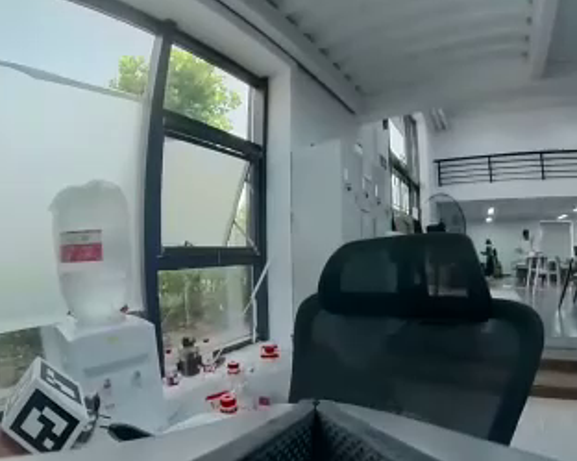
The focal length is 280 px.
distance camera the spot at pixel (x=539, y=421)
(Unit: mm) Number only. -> 1119
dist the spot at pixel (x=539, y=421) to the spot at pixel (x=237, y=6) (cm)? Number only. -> 335.1
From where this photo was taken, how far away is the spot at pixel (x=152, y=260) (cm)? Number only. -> 151.0
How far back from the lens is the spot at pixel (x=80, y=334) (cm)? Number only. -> 74.1
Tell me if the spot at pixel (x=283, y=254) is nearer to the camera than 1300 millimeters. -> nope
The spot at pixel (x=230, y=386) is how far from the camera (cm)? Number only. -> 133.0
